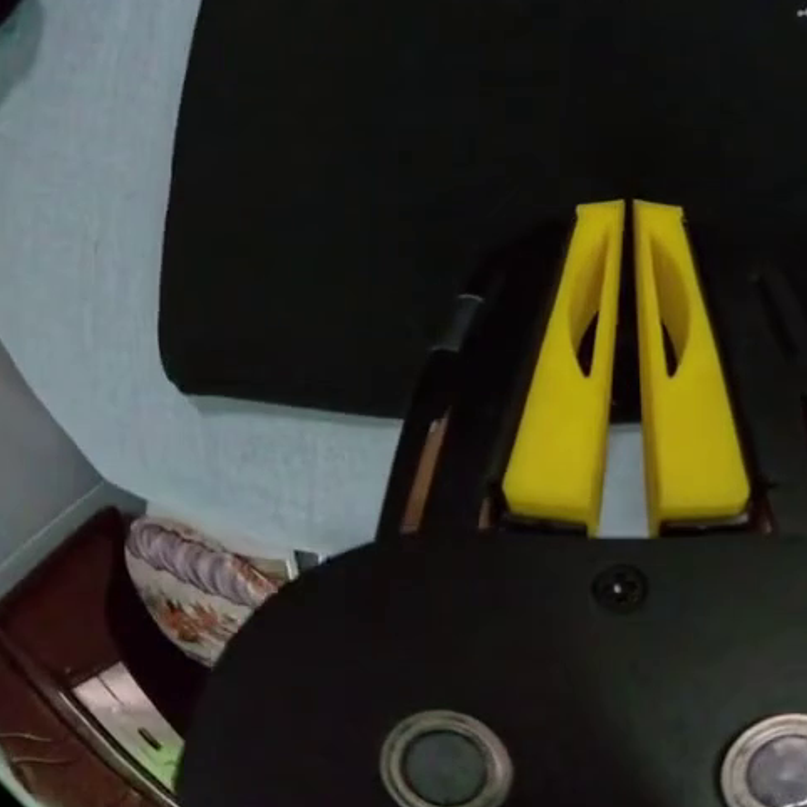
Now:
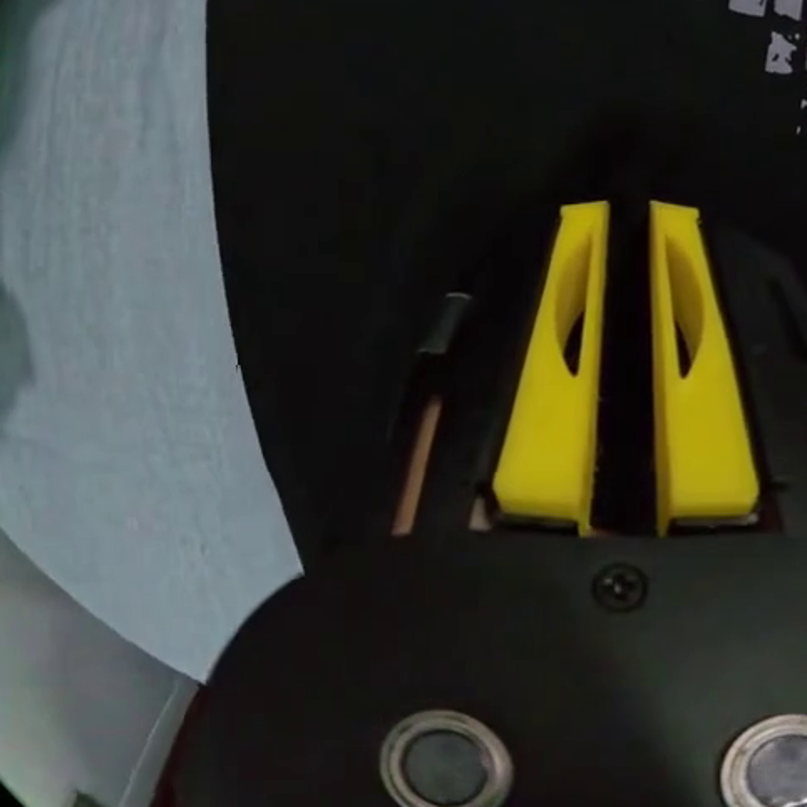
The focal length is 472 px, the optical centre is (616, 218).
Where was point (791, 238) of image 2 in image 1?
[735, 63]
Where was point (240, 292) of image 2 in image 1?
[214, 1]
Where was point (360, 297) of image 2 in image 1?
[305, 13]
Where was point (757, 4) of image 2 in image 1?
out of view
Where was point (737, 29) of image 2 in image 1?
out of view
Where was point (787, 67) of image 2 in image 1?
out of view
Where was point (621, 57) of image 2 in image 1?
out of view
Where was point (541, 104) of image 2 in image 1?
out of view
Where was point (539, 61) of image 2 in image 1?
out of view
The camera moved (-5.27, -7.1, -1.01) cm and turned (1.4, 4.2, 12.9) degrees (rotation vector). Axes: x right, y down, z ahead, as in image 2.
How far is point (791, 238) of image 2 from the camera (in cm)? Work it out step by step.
Match in image 1: (735, 63)
Lens distortion: small
With the camera's turn undone = (735, 63) rotated by (-1.4, -4.2, -12.9) degrees = (663, 59)
Disparity in y = 59 - 238 = -179 px
Pixels from centre = 59 - 218 = -159 px
Depth = (focal length × move down - pixels from centre × move ahead) / disparity = (472 × (-7.1) - (-159) × (-1.01)) / (-179) = (-3351.2 - 160.59) / (-179) = -3511.79 / (-179) = 19.6 cm
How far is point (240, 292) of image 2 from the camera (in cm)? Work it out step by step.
Match in image 1: (214, 1)
Lens distortion: too large to triangulate
Depth by eye ≈ 13.5 cm
